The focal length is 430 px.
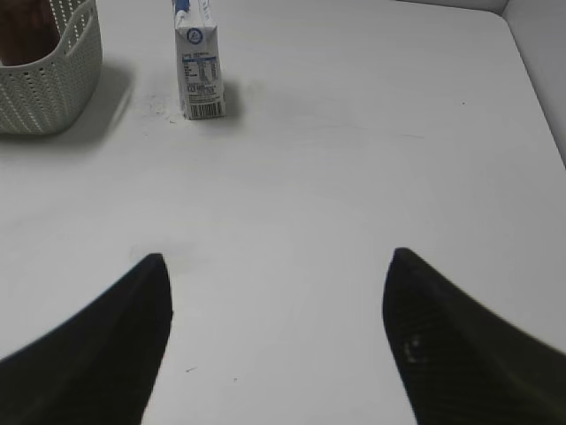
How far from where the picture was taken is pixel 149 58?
1.717 feet

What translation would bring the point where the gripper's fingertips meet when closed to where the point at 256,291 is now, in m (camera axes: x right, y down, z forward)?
(-0.021, 0.049, 0.220)

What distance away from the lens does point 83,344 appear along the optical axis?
0.251ft

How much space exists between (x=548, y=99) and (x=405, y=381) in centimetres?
50.4

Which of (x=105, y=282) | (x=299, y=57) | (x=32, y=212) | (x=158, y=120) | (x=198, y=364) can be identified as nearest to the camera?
(x=198, y=364)

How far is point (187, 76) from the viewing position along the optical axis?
16.41 inches

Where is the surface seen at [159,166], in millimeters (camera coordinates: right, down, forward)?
(-121, -29, 419)

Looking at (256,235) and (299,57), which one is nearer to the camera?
(256,235)

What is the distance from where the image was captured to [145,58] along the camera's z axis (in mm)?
523

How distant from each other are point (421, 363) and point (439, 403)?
0.010 m

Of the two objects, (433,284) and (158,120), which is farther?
(158,120)

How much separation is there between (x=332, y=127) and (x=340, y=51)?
14.1 cm

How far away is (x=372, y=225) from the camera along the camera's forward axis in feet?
1.265

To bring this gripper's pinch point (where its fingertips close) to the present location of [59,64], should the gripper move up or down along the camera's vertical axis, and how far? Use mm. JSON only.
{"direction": "up", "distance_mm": 136}

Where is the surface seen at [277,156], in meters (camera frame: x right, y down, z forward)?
(-0.008, -0.040, 0.433)

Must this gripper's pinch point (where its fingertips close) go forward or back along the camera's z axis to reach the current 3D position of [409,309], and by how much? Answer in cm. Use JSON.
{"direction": "back", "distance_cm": 2.0}

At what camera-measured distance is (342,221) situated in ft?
1.267

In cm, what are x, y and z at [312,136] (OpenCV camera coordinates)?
(2.9, -6.2, 45.3)

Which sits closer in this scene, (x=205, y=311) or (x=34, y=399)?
(x=34, y=399)

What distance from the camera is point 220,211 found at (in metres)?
0.388

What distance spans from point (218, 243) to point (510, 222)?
0.857 ft

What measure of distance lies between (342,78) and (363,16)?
0.479ft

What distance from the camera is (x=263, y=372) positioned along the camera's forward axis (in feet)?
0.995

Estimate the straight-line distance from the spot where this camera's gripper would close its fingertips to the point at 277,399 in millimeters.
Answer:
204

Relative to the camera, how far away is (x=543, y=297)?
35.0 centimetres

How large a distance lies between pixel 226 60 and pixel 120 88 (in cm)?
12.8

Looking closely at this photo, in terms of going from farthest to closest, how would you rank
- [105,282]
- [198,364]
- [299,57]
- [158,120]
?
[299,57] > [158,120] > [105,282] > [198,364]
